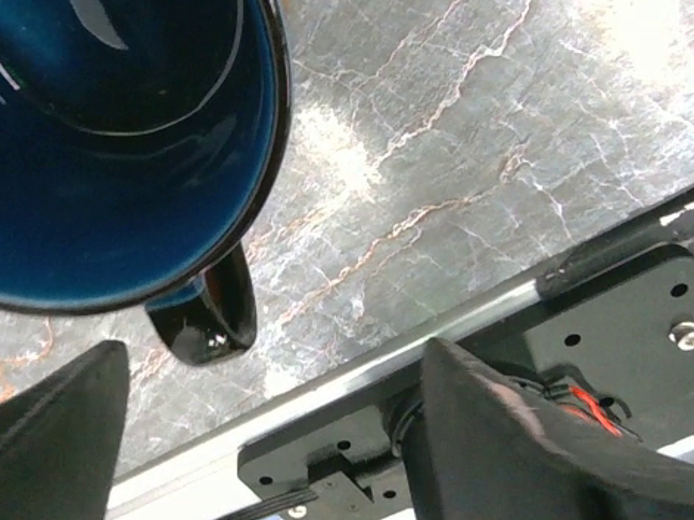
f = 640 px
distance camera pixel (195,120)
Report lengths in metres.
From the lens, pixel (195,120) is about 0.177 metres away.
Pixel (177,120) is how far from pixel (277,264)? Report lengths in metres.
A string stretched from pixel (277,264) to pixel (177,120) would measure 0.069 metres.
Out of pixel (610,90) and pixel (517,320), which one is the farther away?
Between pixel (610,90) and pixel (517,320), the greater distance from the camera belongs to pixel (517,320).
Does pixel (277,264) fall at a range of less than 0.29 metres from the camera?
Yes
